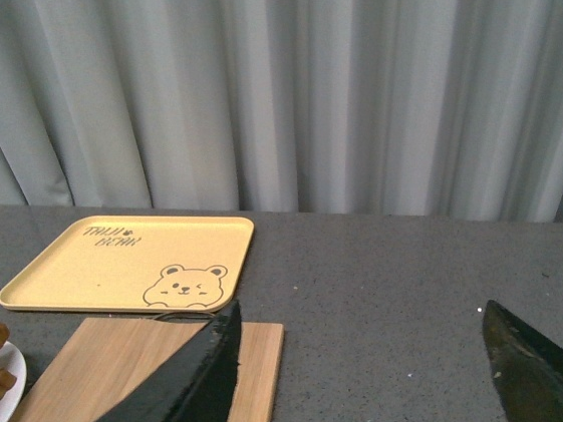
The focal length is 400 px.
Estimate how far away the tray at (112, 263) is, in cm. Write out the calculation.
Actual size ~ 31.4 cm
Edges: (31, 262), (242, 265)
Size in the image = sqrt((242 - 31)**2 + (265 - 262)**2) = 211 px
Depth = focal length * actual size / size in the image = 400 * 31.4 / 211 = 59.5 cm
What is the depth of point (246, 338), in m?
0.444
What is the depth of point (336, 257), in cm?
61.1
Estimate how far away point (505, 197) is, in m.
0.720
